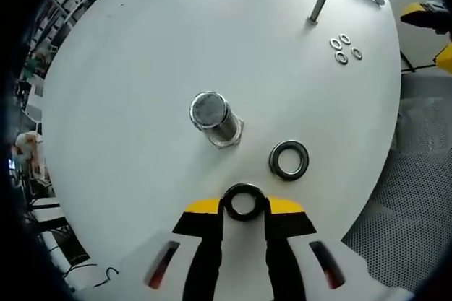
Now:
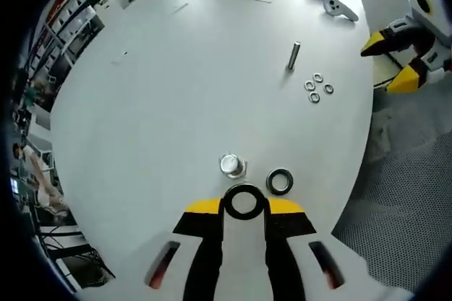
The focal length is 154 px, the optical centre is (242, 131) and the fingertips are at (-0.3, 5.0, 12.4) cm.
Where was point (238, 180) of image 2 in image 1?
[227, 151]
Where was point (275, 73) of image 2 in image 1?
[293, 26]
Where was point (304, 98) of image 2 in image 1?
[329, 56]
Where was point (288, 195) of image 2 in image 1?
[299, 182]
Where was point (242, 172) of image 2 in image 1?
[235, 137]
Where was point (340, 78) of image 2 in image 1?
[370, 45]
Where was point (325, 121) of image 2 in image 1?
[354, 89]
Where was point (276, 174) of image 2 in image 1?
[286, 148]
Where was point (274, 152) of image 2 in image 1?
[285, 123]
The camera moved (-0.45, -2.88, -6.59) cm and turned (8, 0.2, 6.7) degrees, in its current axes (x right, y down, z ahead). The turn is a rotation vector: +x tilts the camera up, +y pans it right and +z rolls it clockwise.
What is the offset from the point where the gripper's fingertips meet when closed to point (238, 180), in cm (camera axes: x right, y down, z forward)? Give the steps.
Same point in image 1: (227, 151)
Lens distortion: small
Corrected for the turn = (227, 151) rotated by (-8, -0.2, -6.7) degrees = (230, 175)
Shift in x = 230 − 238 = -8 px, too small to triangulate
Estimated depth ≈ 19.6 cm
Right of the camera ≈ -0.5 cm
Down from the camera ≈ 6.6 cm
From the fingertips = (right, down, depth) − fingertips = (-0.5, 6.6, 19.6) − (-0.3, 5.0, 12.4) = (-0.2, 1.6, 7.2) cm
Between the fingers? no
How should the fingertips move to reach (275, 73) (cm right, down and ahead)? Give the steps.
Same point in image 1: (293, 26)
Lens distortion: too large to triangulate
Estimated depth ≈ 24.1 cm
Right of the camera ≈ 5.6 cm
Down from the camera ≈ -9.7 cm
From the fingertips = (right, down, depth) − fingertips = (5.6, -9.7, 24.1) − (-0.3, 5.0, 12.4) = (5.9, -14.7, 11.7) cm
Between the fingers? no
